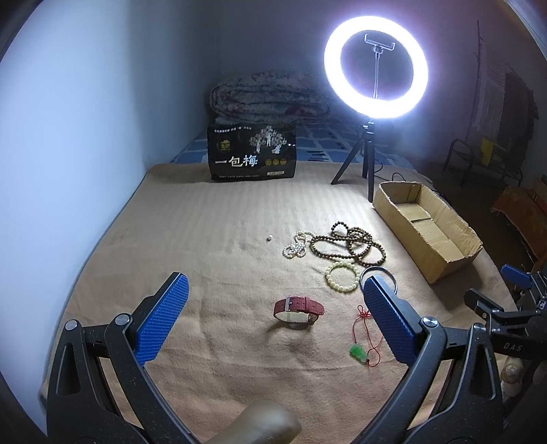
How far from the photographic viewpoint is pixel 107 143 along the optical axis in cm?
37.5

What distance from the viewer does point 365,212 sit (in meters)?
0.465

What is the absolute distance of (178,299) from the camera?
9.4 centimetres

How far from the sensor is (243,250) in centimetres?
36.9

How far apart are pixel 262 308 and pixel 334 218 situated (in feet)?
0.835

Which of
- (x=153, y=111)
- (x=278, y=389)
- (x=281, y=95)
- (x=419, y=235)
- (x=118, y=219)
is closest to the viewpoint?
(x=278, y=389)

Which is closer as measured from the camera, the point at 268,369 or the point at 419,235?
the point at 268,369

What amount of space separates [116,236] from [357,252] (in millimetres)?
507

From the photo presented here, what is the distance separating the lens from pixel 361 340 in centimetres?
23.4

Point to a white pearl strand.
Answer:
(296,245)

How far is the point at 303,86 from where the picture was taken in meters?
1.023

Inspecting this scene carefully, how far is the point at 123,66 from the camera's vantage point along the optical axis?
1.161ft

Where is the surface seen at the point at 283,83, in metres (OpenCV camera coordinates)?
(0.055, -0.734, 1.011)

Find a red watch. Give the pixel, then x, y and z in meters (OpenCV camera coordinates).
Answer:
(298, 307), at (0.029, 0.108, 0.231)

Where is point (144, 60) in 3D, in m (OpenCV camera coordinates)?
(-0.411, -0.491, 0.435)

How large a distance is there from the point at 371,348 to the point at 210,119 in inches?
52.35

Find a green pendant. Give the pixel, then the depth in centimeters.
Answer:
[358,353], 21.9 centimeters

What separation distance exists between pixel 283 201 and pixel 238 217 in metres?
0.114

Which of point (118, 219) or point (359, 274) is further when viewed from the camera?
point (118, 219)

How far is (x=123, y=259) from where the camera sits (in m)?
0.328
